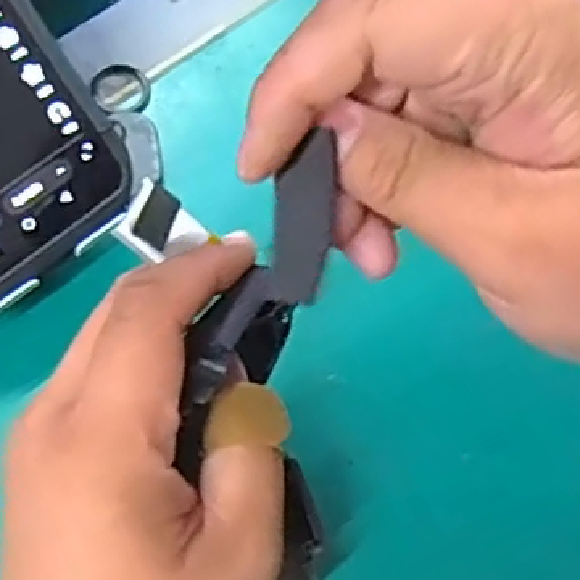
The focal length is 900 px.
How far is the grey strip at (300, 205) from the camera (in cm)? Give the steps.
Edge pixels: (313, 128), (304, 304)
True span ~ 3.9 cm
Apparent span = sqrt((313 - 304)**2 + (304 - 128)**2) = 176 px
Depth = focal length * true span / apparent span = 900 * 3.9 / 176 = 19.9 cm
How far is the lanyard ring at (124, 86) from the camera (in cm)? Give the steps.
Edge pixels: (90, 87), (150, 87)
True span ~ 2.3 cm
Apparent span = 150 - 90 = 60 px
Depth = focal length * true span / apparent span = 900 * 2.3 / 60 = 34.5 cm
